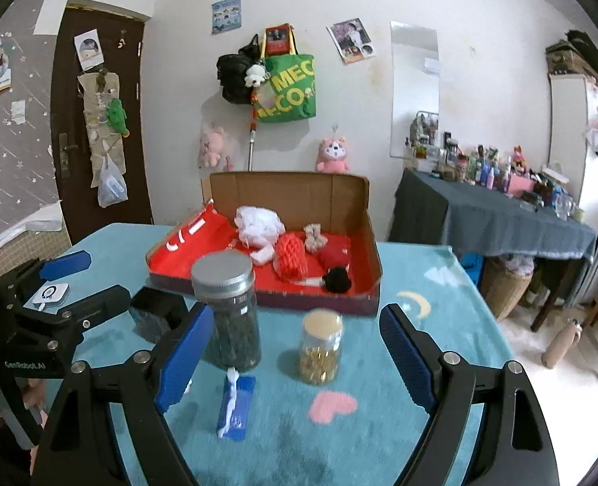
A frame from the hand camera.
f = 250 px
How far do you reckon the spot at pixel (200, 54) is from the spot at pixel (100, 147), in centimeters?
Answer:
88.6
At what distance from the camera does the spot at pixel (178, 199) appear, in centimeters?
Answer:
168.7
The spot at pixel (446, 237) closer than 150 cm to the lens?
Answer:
yes
